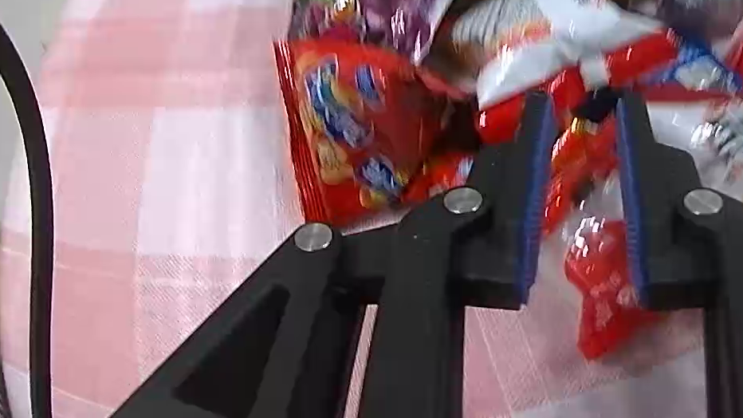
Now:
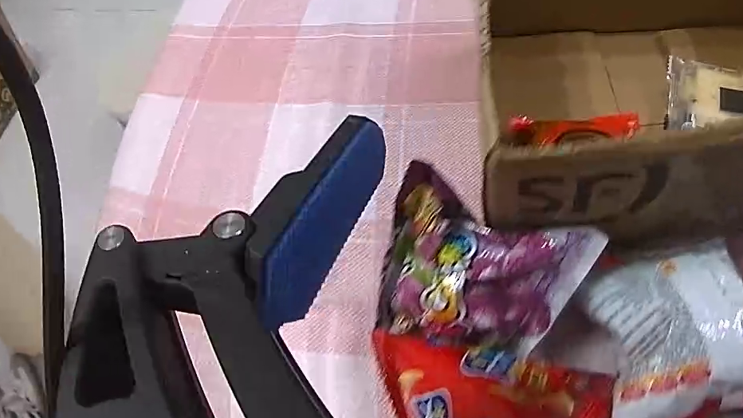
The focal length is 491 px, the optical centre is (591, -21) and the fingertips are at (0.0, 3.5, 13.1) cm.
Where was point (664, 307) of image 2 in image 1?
[516, 2]
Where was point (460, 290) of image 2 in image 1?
out of view
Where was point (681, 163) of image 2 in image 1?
out of view
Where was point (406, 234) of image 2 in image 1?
out of view
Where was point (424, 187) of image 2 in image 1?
out of view
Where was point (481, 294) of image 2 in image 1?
[372, 1]
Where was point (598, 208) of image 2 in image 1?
out of view
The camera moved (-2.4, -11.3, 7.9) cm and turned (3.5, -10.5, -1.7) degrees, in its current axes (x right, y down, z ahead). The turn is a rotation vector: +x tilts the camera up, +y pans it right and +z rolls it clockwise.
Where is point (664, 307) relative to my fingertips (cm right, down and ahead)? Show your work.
Same point in image 1: (516, 2)
Lens distortion: too large to triangulate
Depth: about 17.5 cm
Right of the camera: about 3.1 cm
Down from the camera: about 14.1 cm
From the fingertips = (right, down, depth) - fingertips = (3.1, 14.1, 17.5) - (0.0, 3.5, 13.1) = (3.1, 10.6, 4.4) cm
Would the fingertips close on that exact spot? no
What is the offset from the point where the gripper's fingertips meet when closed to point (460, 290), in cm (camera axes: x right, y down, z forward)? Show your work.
Same point in image 1: out of view, so can't triangulate
Depth: about 17.2 cm
Right of the camera: about -5.6 cm
Down from the camera: about 13.2 cm
From the fingertips = (right, down, depth) - fingertips = (-5.6, 13.2, 17.2) - (0.0, 3.5, 13.1) = (-5.6, 9.7, 4.1) cm
Would the fingertips close on that exact spot? no
